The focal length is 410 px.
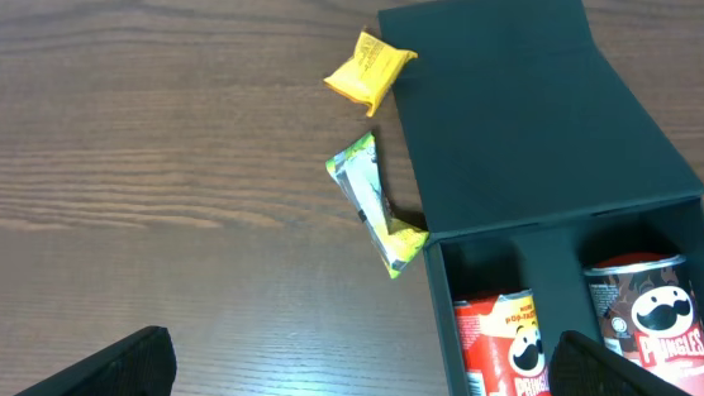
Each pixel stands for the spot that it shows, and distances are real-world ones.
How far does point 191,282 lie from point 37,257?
161mm

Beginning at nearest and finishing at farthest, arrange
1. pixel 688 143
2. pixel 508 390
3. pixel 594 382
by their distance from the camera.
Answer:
pixel 594 382 → pixel 508 390 → pixel 688 143

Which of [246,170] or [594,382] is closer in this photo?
[594,382]

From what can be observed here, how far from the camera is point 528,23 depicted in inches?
15.87

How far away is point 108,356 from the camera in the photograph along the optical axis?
7.6cm

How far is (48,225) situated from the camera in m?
0.409

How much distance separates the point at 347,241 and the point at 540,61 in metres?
0.253

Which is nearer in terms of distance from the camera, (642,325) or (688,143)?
(642,325)

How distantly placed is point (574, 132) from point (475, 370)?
203mm

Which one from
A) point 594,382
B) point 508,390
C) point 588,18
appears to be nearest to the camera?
point 594,382

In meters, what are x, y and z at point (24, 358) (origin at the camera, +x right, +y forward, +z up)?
(-0.311, 0.389, -0.153)

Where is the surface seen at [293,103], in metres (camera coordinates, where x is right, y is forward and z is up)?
(-0.058, 0.410, 0.094)

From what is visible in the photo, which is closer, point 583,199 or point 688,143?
point 583,199

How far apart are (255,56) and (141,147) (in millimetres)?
147

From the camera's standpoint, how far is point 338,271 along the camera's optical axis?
0.379 meters

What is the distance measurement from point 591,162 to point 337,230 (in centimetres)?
21.7

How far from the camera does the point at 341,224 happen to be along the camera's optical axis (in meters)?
0.386

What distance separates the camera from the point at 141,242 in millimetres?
399

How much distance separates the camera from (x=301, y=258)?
38.3 centimetres

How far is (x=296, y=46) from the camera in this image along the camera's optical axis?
0.420m

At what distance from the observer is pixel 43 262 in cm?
40.4

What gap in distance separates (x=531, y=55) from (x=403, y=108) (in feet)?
0.448

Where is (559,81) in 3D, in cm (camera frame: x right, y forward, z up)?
(19.0, 37.4, 10.7)
